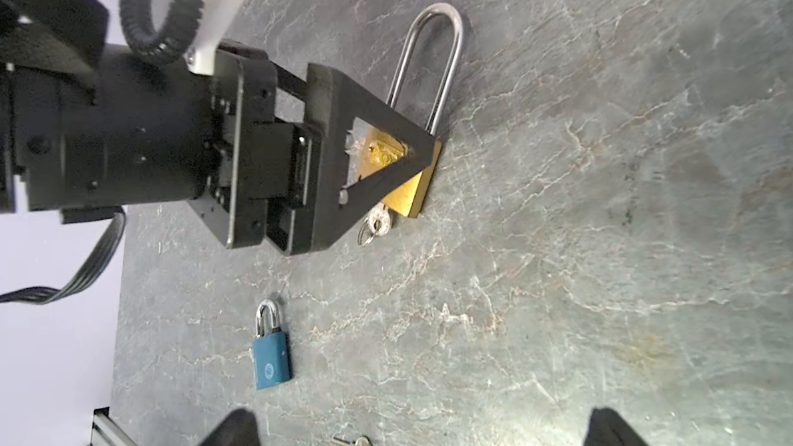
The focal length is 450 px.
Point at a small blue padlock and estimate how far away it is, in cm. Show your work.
Location: (273, 341)
Opposite edges: (264, 300), (274, 384)
Span in pixels = √((274 - 264)² + (384 - 300)²) = 85 px
Physical span ≈ 6.6 cm
Distance = focal length · physical span / span in pixels = 450 · 6.6 / 85 = 34.9 cm
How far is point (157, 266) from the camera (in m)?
0.574
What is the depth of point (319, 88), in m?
0.165
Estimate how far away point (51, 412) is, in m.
0.656
